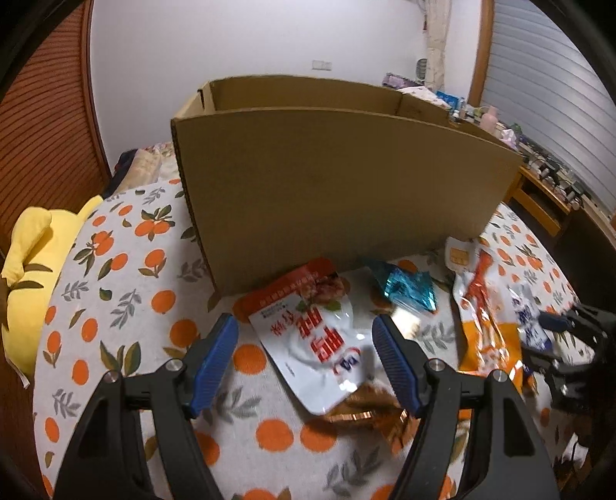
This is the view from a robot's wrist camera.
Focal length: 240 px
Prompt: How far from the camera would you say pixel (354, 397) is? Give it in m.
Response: 0.105m

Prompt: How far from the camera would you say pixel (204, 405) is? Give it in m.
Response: 0.065m

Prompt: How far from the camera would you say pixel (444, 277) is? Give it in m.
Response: 0.192m

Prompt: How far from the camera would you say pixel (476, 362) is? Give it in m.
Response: 0.124m

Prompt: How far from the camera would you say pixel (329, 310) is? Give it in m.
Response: 0.143m

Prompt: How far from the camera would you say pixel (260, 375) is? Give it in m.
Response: 0.126m

